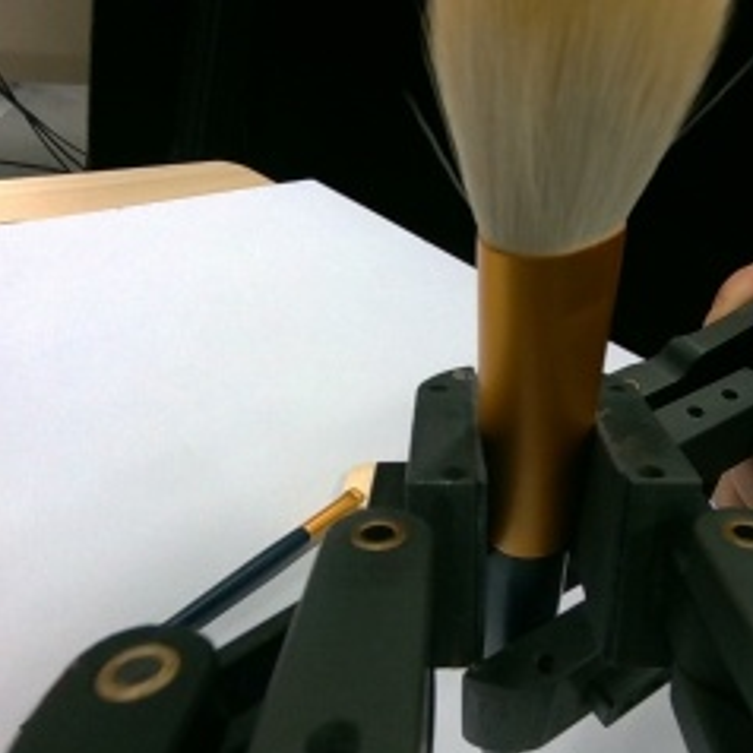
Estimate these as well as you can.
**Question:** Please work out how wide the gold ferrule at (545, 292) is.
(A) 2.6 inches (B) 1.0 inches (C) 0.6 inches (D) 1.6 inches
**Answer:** C

